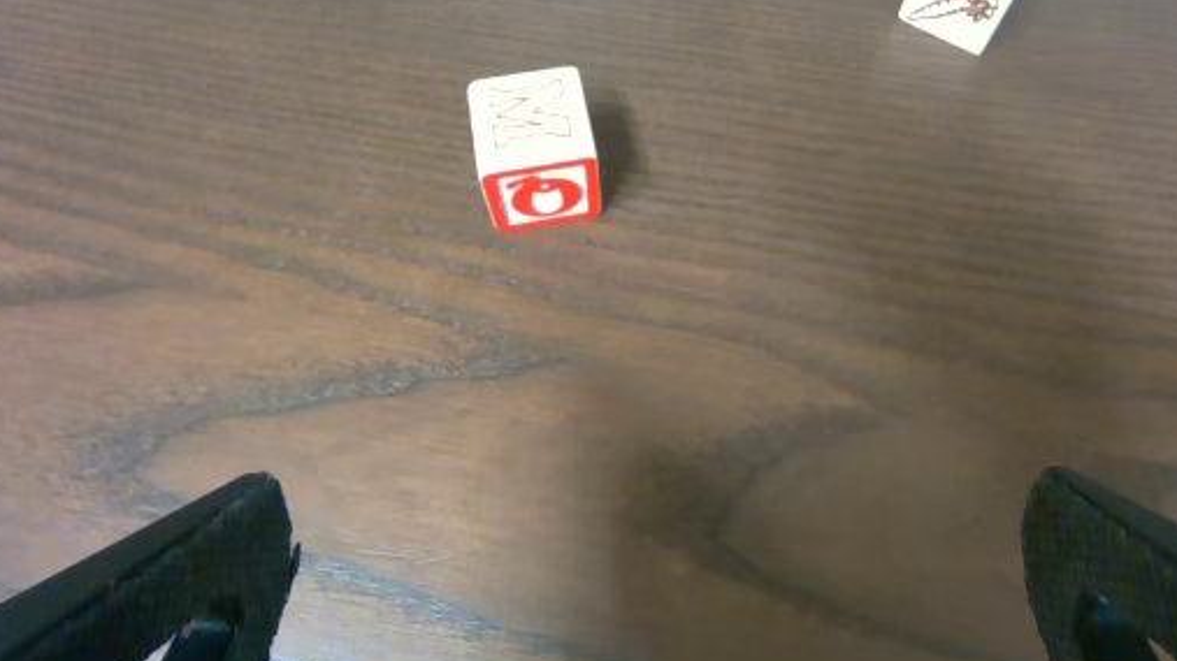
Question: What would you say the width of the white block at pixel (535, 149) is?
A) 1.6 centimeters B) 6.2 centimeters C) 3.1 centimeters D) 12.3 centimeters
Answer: C) 3.1 centimeters

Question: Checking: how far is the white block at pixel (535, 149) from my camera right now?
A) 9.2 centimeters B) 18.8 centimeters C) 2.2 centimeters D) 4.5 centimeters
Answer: B) 18.8 centimeters

